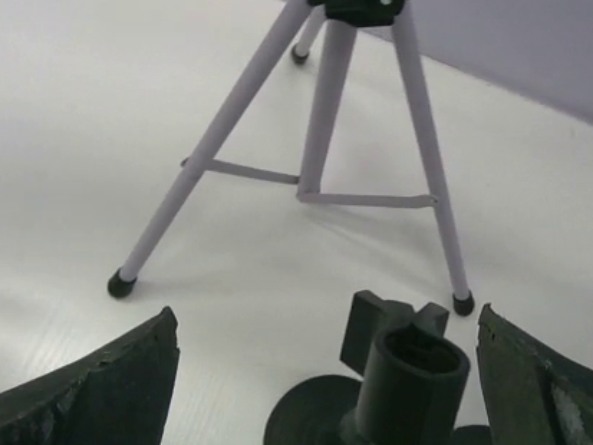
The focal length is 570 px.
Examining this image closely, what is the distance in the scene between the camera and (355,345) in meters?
0.291

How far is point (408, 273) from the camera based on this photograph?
20.55 inches

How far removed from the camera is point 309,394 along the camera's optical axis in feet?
1.497

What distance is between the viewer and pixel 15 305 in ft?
1.565

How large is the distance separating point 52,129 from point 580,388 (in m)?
0.552

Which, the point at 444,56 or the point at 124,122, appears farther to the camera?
the point at 444,56

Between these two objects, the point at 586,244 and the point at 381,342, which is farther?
the point at 586,244

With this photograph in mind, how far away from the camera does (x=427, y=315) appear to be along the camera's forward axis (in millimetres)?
275

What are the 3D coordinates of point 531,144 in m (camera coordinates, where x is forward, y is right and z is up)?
(0.606, 0.260, 0.087)

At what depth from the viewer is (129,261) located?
1.489 feet

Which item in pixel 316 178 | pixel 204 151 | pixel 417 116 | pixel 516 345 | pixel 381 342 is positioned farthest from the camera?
pixel 316 178

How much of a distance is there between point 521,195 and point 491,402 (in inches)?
19.22

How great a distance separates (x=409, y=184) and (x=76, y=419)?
49.9cm

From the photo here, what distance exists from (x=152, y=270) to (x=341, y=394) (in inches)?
7.62

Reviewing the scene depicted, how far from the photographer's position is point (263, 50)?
29.7cm

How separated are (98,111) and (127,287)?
193 mm

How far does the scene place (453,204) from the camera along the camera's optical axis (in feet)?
1.841

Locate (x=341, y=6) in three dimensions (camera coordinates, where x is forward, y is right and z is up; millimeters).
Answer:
(286, 23, 108)

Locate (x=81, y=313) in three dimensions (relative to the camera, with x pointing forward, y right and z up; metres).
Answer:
(0.479, -0.177, -0.076)

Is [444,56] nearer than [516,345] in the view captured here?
No

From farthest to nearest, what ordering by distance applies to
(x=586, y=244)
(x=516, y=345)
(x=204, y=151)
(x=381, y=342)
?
1. (x=586, y=244)
2. (x=204, y=151)
3. (x=381, y=342)
4. (x=516, y=345)

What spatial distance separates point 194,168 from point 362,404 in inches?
8.12

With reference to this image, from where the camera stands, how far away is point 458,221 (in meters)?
0.553
